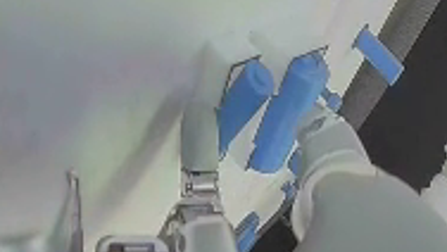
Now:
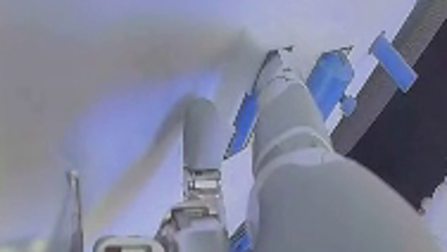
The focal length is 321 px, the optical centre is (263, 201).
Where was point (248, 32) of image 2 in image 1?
[212, 46]
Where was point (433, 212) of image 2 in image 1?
[432, 203]
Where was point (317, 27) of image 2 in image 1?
[294, 31]
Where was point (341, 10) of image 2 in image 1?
[318, 11]
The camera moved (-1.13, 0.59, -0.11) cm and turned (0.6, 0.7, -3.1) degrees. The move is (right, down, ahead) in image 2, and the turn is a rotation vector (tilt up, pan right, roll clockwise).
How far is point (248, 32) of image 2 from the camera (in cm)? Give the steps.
Same point in image 1: (212, 46)
Lens distortion: too large to triangulate
Depth by eye ≈ 12.7 cm
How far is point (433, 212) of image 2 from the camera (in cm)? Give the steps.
Same point in image 1: (432, 203)
Lens distortion: too large to triangulate
Depth by eye ≈ 33.7 cm
